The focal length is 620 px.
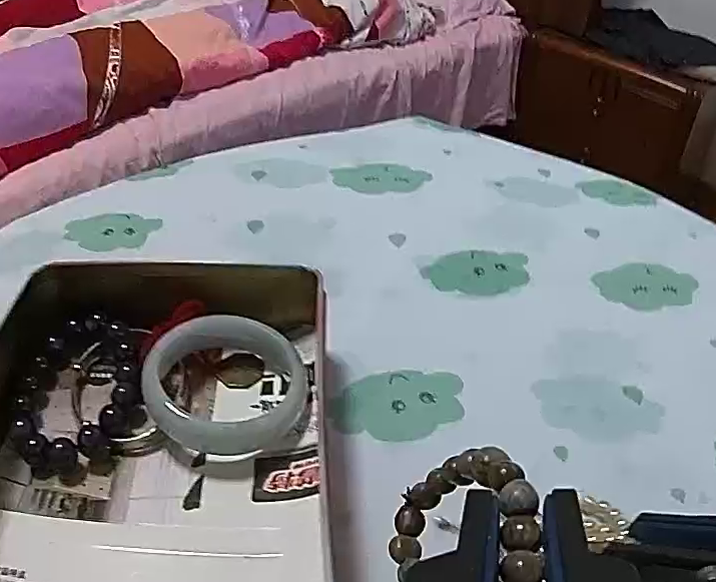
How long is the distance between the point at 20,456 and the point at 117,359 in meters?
0.066

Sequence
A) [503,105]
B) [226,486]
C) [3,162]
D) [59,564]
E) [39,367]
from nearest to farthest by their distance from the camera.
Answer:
[59,564] → [226,486] → [39,367] → [3,162] → [503,105]

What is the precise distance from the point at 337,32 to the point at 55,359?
1.151m

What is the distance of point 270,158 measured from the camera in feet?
1.501

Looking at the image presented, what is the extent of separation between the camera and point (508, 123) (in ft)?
5.661

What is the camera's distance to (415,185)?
43.5 cm

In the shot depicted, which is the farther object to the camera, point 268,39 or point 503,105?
point 503,105

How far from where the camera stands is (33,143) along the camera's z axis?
0.797 metres

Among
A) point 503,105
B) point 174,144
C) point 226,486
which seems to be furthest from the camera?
point 503,105

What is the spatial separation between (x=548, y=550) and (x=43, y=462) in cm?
21.4

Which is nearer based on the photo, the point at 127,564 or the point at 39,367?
the point at 127,564

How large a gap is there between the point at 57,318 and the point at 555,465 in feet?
0.820

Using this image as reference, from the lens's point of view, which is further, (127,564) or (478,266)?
(478,266)

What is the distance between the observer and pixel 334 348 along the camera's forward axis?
0.308 m

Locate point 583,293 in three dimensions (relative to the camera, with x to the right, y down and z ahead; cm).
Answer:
(13.2, 0.0, 34.7)

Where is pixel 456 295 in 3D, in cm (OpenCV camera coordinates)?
(5.5, 0.2, 34.3)

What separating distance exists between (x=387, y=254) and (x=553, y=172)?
0.591 ft

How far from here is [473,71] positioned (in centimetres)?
147.6

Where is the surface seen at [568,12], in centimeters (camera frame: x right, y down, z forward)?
(55.9, -82.0, 158.1)

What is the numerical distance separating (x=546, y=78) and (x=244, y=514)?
1.620m

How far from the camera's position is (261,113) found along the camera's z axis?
1051mm

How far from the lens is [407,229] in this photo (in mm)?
393

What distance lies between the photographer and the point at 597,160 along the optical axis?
158.6 centimetres
